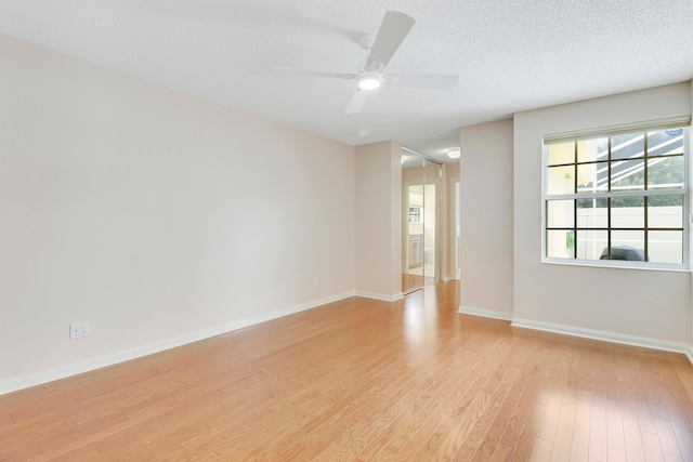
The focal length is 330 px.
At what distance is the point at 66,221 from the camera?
2.49m

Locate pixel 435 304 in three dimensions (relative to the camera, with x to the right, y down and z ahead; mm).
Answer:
(1308, 1078, 4777)

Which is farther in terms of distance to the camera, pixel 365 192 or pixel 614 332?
pixel 365 192

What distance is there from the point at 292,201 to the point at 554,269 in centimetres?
319

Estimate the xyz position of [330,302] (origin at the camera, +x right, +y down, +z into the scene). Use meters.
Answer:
(-0.24, 1.08, 4.93)

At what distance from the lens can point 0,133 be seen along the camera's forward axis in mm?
2217

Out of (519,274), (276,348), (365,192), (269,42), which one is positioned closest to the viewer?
(269,42)

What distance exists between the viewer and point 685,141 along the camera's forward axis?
119 inches

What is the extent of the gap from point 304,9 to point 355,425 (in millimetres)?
2480

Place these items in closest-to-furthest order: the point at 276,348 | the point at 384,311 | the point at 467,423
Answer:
1. the point at 467,423
2. the point at 276,348
3. the point at 384,311

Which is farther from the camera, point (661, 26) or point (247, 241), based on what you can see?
point (247, 241)

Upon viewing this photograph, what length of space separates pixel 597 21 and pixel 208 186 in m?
3.42

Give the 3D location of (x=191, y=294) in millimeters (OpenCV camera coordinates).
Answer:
(-1558, 641, 3271)

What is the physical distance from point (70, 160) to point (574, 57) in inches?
155

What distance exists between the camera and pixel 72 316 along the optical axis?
253 cm

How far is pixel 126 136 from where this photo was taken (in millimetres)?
2814

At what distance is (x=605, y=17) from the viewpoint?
2.02 meters

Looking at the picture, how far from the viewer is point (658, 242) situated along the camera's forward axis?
123 inches

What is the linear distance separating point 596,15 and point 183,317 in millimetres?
4003

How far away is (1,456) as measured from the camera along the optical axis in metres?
1.66

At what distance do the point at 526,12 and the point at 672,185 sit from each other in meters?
2.43

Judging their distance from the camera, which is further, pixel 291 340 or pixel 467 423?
pixel 291 340

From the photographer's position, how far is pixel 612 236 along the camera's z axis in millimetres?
3350
